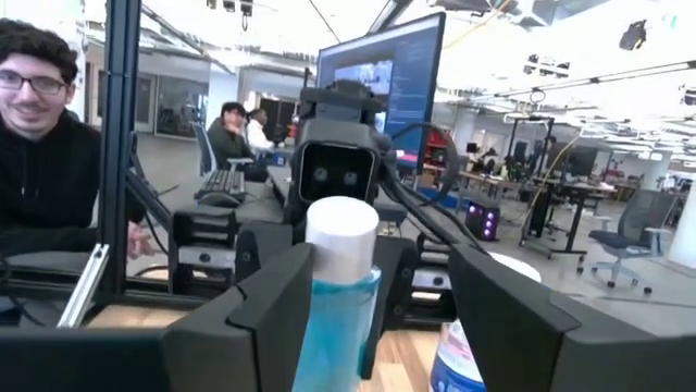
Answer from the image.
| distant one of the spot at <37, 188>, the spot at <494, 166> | The spot at <494, 166> |
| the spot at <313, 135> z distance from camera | 20.9 centimeters |
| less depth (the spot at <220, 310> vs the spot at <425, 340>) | The spot at <220, 310> |
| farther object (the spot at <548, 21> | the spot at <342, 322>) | The spot at <548, 21> |
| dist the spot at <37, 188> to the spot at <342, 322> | 116.8 centimeters |
